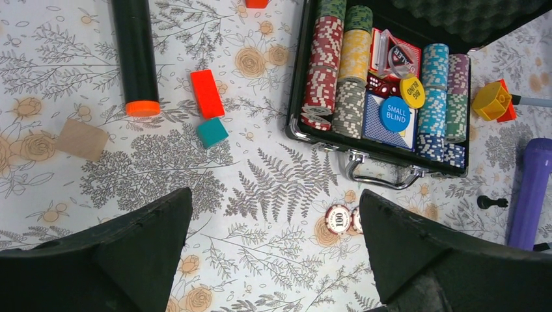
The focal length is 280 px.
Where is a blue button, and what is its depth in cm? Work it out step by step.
Pixel: (394, 110)
Edge pixels: (384, 101), (405, 128)
Size in the image = sqrt((405 - 384)**2 + (128 - 101)**2) = 34 px
Real size ~ 4.8 cm
Distance = focal length * real size / size in the image = 280 * 4.8 / 34 = 39.5 cm
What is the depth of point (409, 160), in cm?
38.5
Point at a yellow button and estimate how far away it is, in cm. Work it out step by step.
Pixel: (413, 93)
Edge pixels: (408, 78), (416, 108)
Size in the image = sqrt((416 - 408)**2 + (108 - 78)**2) = 31 px
Real size ~ 4.5 cm
Distance = focal length * real size / size in the image = 280 * 4.5 / 31 = 40.6 cm
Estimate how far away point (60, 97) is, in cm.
27.6
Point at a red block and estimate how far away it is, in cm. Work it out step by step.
Pixel: (209, 103)
Edge pixels: (199, 70), (214, 117)
Size in the image = sqrt((214 - 199)**2 + (117 - 70)**2) = 49 px
Real size ~ 5.5 cm
Distance = focal length * real size / size in the image = 280 * 5.5 / 49 = 31.4 cm
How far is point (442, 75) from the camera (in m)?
0.409
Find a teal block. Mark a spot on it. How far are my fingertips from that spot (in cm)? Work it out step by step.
Where the fingertips would meet: pixel (273, 194), depth ~ 14.9 cm
Teal block: pixel (211, 131), depth ~ 30.2 cm
Ahead = object depth - fingertip depth = 30.2 - 14.9 = 15.3 cm
Right of the fingertips ~ -6.8 cm
Down from the fingertips ~ -4.8 cm
Distance = sqrt(ahead**2 + right**2 + down**2) = sqrt(15.3**2 + (-6.8)**2 + (-4.8)**2) = 17.4 cm
